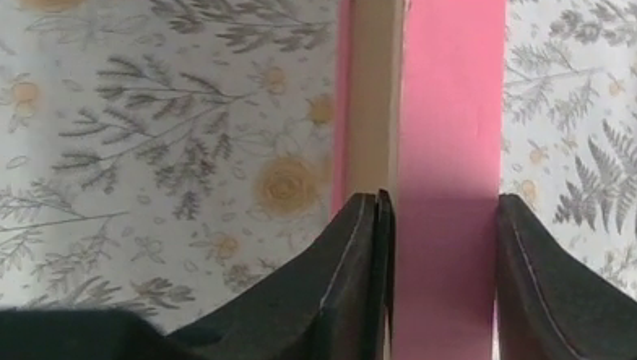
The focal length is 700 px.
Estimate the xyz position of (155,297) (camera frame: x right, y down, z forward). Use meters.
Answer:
(-0.094, 0.069, 0.450)

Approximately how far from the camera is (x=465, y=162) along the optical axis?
0.134m

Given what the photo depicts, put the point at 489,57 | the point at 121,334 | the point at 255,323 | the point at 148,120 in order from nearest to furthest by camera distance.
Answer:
1. the point at 121,334
2. the point at 255,323
3. the point at 489,57
4. the point at 148,120

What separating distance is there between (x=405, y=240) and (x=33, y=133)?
339mm

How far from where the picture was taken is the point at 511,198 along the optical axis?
131 millimetres

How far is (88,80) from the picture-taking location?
427 mm

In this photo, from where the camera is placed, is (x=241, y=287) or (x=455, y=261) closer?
(x=455, y=261)

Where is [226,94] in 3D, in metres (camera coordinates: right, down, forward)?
(-0.054, -0.053, 0.446)

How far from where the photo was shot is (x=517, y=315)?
91 mm

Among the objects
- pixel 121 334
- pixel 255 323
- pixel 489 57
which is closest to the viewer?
pixel 121 334

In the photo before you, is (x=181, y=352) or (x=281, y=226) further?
(x=281, y=226)

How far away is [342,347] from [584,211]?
18.88 inches

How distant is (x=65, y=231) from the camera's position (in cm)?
43.4

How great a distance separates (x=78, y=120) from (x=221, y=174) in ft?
0.281

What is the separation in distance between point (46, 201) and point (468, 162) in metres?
0.346

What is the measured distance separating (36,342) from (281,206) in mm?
425

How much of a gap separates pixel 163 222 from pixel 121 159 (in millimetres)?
45

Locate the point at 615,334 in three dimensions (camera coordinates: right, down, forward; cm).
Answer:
(3.1, 1.6, 7.0)

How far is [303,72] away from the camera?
0.456m

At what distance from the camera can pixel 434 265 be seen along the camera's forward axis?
0.445ft

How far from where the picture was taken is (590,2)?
50.2 cm

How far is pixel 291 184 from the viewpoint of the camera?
462 millimetres

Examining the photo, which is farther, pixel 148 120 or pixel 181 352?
pixel 148 120
